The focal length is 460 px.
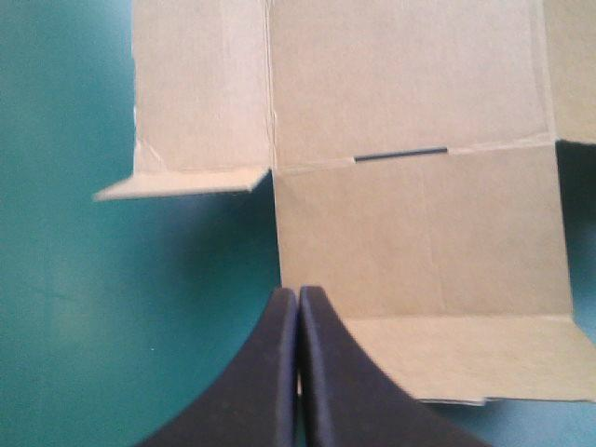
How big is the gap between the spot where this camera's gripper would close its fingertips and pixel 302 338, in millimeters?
25

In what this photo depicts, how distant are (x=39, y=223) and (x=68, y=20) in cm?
25.8

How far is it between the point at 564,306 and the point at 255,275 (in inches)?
8.24

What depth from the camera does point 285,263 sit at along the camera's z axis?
34.6 centimetres

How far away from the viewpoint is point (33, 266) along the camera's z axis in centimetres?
36.6

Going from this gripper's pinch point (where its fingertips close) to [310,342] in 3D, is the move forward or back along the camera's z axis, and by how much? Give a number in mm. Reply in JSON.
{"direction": "back", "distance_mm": 31}

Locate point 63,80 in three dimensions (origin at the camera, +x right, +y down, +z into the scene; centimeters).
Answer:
(-23.3, -12.1, 47.0)

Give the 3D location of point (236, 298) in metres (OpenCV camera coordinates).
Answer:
(-0.042, 0.071, 0.335)

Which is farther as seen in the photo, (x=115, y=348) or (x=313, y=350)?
(x=115, y=348)

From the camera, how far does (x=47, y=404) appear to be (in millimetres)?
311

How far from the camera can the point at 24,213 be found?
1.287 ft

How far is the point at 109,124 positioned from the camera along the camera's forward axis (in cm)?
43.4

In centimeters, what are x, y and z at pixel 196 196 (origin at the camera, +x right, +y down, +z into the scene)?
(-8.1, -0.3, 38.4)

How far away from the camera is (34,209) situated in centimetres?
39.4

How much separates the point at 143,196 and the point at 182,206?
0.034 metres

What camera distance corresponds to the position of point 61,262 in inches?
14.38

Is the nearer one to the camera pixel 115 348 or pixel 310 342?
pixel 310 342

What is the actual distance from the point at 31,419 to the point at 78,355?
4.7cm

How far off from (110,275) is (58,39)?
297mm

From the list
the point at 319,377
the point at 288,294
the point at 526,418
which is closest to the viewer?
the point at 319,377

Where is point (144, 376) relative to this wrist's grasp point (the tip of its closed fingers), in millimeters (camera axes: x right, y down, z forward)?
(-103, 88, 194)

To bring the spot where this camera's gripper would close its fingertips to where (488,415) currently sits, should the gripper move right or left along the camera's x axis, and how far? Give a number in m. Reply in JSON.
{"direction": "right", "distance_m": 0.116}

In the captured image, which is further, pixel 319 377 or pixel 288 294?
pixel 288 294

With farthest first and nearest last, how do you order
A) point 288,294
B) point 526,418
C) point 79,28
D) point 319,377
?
point 79,28 > point 526,418 > point 288,294 > point 319,377

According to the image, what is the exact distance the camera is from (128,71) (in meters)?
0.466

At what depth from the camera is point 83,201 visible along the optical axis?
39.2cm
